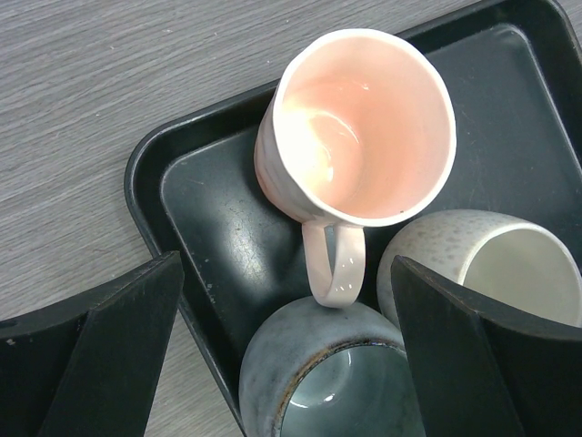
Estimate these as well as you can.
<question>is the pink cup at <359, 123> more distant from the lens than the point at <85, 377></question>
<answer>Yes.</answer>
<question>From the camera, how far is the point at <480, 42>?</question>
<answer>The depth is 11 in.</answer>
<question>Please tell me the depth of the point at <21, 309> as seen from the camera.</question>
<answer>Close to 8 in.</answer>
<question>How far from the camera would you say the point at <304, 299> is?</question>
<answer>8 in from the camera.</answer>
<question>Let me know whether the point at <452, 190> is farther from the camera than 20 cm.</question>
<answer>Yes.</answer>
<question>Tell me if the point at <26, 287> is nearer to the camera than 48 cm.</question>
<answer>Yes.</answer>
